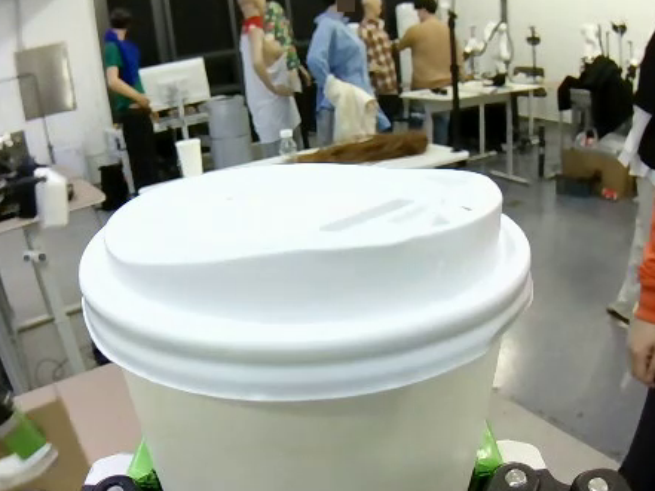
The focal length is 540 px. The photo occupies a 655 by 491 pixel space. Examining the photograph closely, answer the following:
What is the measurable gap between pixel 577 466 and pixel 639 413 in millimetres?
444

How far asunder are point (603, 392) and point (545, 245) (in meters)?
1.566

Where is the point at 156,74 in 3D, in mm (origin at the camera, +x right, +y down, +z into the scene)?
(-1529, -1567, 4585)

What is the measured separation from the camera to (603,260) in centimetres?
313.7

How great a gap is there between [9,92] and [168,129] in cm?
202.2

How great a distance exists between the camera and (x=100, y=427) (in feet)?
2.336

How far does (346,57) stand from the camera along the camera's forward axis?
2.746m

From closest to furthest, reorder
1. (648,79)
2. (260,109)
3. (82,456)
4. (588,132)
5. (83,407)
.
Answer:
(82,456)
(83,407)
(648,79)
(260,109)
(588,132)

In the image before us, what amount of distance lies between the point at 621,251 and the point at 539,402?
173.0 centimetres

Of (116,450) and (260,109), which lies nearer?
(116,450)

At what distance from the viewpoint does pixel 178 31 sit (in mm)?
6079

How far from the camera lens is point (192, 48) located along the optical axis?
623.9 cm

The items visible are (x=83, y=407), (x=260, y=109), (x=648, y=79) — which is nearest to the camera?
(x=83, y=407)

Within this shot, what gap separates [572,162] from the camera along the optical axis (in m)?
4.341

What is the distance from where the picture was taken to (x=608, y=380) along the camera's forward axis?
6.794ft

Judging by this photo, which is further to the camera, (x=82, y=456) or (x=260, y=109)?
(x=260, y=109)

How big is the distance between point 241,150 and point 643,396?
374.5 cm

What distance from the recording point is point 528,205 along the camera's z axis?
412.5cm

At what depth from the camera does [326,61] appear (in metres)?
2.757

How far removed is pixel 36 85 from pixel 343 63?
4.300 metres

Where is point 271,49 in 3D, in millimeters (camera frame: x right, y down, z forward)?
(-310, -1125, 2952)

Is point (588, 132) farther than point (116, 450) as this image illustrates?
Yes

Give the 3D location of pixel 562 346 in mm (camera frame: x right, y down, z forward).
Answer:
(1106, 461, 2347)
